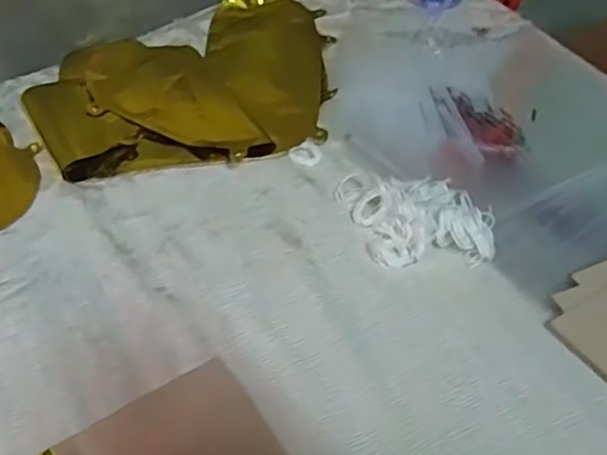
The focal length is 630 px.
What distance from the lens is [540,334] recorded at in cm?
45.4

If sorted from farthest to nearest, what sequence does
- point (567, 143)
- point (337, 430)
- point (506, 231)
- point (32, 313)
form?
point (567, 143) > point (506, 231) > point (32, 313) > point (337, 430)

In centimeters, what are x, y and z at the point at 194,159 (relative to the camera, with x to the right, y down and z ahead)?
(-9.7, -6.0, 54.5)

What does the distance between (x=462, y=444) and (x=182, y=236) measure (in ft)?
0.821

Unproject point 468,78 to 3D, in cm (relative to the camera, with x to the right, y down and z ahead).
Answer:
(14.8, -13.7, 61.4)

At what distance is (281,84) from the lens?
61.7 centimetres

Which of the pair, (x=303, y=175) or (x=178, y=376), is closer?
(x=178, y=376)

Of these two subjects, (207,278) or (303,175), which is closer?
(207,278)

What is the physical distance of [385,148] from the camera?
569mm

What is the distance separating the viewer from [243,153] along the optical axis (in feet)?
1.741

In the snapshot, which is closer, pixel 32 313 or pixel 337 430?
pixel 337 430

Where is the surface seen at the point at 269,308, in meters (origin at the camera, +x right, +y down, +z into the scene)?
(-0.026, 0.059, 0.457)

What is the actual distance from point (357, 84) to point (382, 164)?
0.096m

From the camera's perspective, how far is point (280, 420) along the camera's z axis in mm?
396

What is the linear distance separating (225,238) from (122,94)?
196 millimetres

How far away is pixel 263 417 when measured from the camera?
39.8 cm

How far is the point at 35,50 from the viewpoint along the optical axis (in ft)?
1.969

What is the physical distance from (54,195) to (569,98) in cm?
45.7

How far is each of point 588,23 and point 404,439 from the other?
3.341 feet

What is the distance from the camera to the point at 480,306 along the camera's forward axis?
0.469 m

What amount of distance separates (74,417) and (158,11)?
1.491 ft

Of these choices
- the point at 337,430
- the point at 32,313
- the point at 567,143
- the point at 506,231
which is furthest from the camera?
the point at 567,143

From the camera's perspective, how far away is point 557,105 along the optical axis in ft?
1.945
